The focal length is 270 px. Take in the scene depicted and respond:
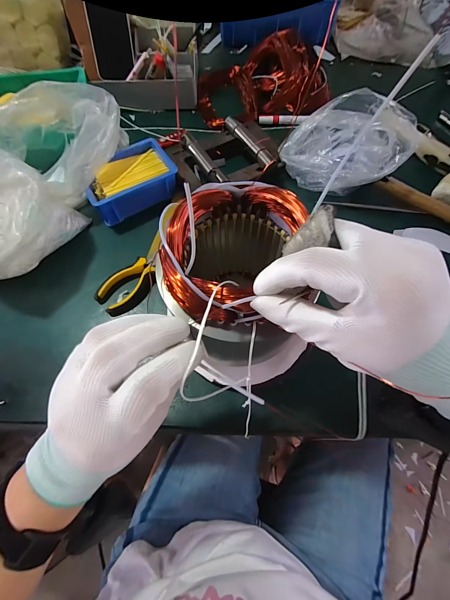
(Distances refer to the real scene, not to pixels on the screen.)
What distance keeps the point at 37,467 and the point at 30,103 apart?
0.51m

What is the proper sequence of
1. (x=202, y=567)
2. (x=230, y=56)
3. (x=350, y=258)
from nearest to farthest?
1. (x=350, y=258)
2. (x=202, y=567)
3. (x=230, y=56)

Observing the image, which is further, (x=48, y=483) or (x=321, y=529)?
(x=321, y=529)

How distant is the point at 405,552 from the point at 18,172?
1.42 m

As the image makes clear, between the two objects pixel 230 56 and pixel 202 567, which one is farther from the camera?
pixel 230 56

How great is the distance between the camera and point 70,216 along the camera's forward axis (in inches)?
16.44

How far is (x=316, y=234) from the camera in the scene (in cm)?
15.2

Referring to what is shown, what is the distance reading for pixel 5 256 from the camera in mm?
325

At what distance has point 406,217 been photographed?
0.48 meters

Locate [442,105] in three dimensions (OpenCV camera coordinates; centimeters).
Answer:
(54.4, -48.8, 66.4)

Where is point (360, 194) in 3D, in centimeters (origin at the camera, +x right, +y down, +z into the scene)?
(24.3, -18.8, 47.6)

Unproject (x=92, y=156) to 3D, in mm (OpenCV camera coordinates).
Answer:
(-199, -216, 401)

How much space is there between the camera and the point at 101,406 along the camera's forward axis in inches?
5.53

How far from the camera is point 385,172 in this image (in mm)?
396

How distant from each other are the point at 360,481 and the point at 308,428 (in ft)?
0.92

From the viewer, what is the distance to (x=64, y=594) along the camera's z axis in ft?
2.82

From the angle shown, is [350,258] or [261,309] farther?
[261,309]

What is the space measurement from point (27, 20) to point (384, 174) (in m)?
0.73

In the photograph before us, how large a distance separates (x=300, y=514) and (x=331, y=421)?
267mm

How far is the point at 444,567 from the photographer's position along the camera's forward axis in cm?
84.4

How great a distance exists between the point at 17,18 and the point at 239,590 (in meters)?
0.97

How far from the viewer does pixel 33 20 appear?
0.52 meters

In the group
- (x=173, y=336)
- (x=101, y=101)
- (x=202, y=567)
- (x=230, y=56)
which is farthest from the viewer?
(x=230, y=56)
